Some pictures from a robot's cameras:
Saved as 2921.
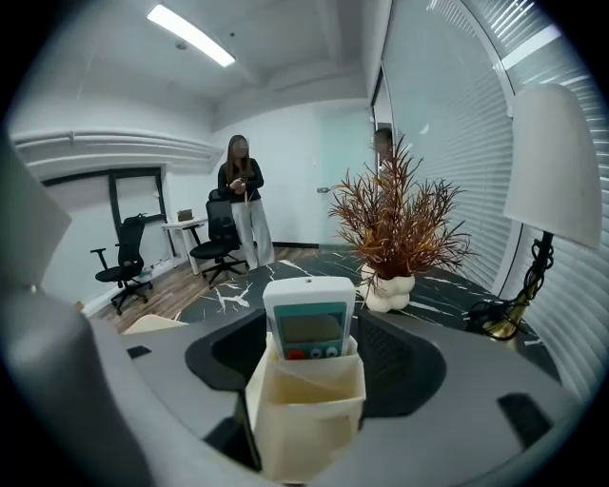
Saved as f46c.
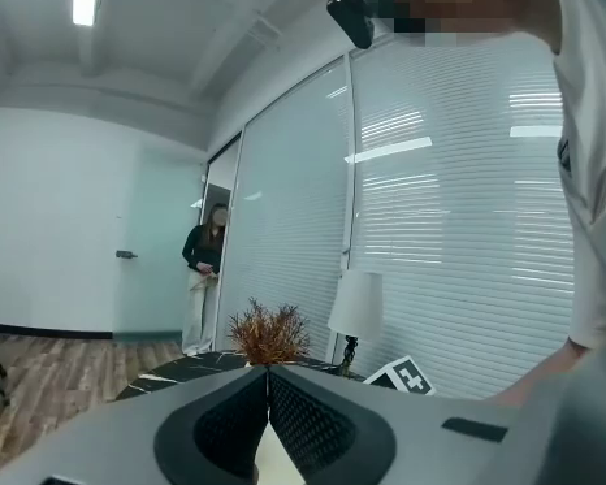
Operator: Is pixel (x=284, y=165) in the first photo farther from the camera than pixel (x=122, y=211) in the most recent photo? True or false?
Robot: True.
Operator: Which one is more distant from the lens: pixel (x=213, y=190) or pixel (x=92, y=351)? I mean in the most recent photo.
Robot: pixel (x=213, y=190)
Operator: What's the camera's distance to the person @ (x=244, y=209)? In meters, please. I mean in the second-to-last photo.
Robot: 1.52
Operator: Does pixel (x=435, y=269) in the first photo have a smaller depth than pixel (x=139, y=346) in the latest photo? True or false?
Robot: True.
